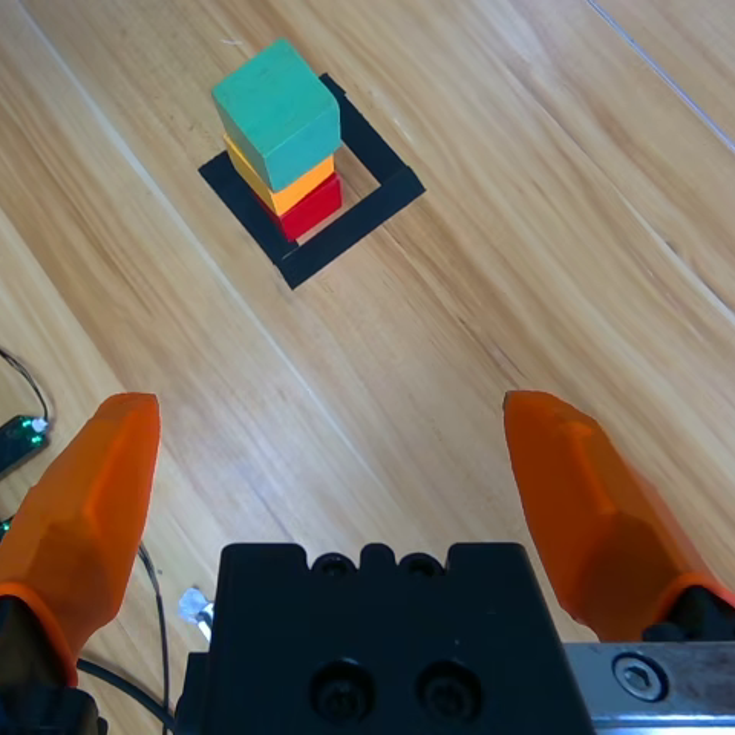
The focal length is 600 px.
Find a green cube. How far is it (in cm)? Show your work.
Position in the image: (280, 114)
Edge pixels: (244, 66), (316, 163)
Size in the image = √((316 − 244)² + (163 − 66)²) = 121 px
Actual size ≈ 5.1 cm
Distance = focal length × actual size / size in the image = 600 × 5.1 / 121 = 25.3 cm
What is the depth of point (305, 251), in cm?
36.9
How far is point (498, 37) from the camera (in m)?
0.372
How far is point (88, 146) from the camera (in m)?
0.393
